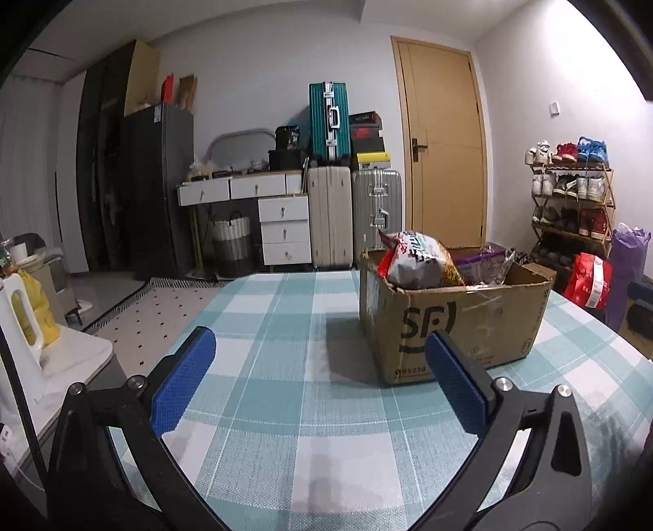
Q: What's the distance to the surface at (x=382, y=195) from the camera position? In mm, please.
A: 1656
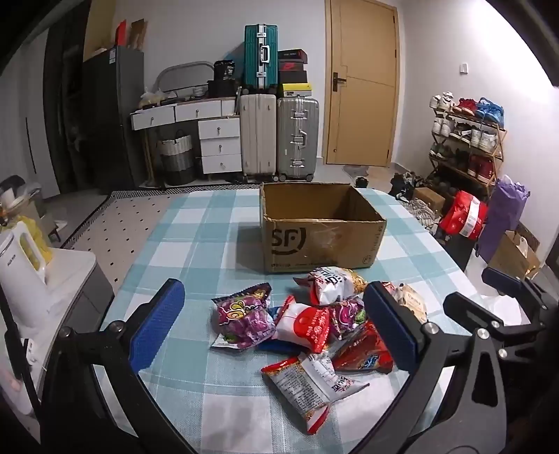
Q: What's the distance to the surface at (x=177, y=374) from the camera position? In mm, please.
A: 199
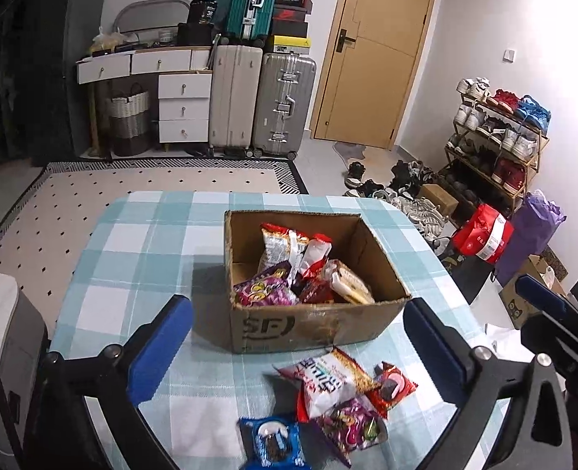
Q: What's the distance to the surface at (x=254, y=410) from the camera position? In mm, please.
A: 235
